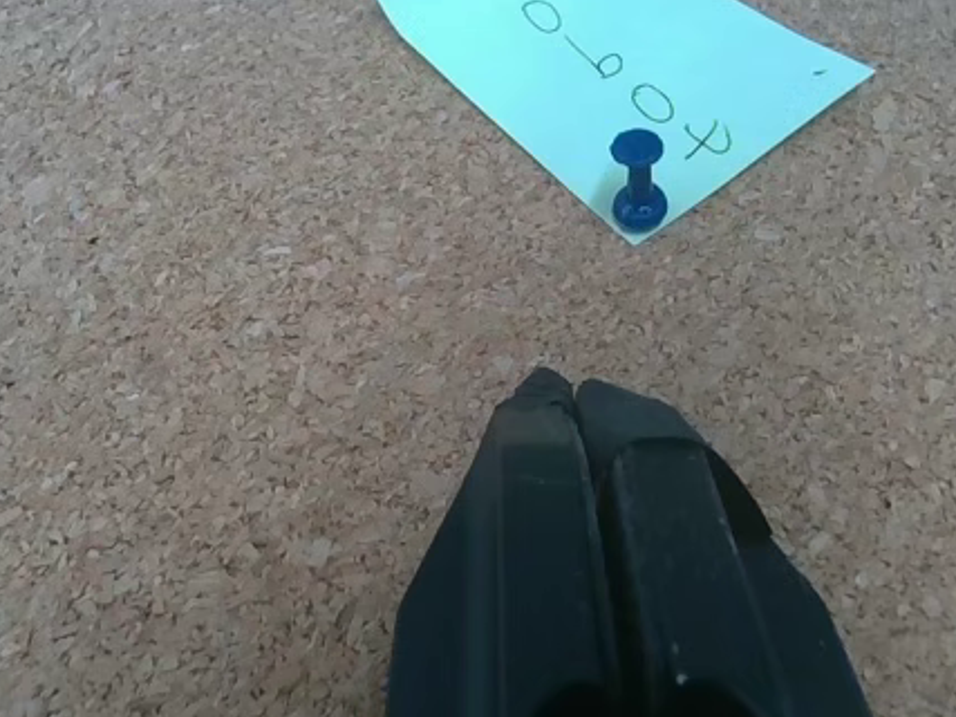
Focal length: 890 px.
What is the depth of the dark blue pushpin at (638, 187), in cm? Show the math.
Physical size ~ 1.5 cm
Edges: (636, 128), (640, 231)
Apparent size = sqrt((640 - 636)**2 + (231 - 128)**2) = 103 px
Depth = focal length * physical size / apparent size = 890 * 1.5 / 103 = 13.0 cm
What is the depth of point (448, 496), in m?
0.103
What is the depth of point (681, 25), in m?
0.151
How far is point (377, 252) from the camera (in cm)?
12.4
